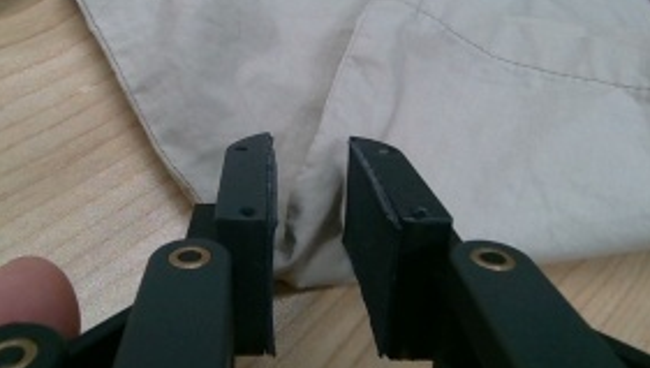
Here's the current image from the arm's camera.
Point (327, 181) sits 0.10 m from the camera.
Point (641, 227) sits 0.12 m from the camera.
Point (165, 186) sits 0.11 m from the camera.
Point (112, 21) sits 0.11 m from the camera.
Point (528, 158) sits 0.13 m from the camera.
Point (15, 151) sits 0.10 m from the camera.
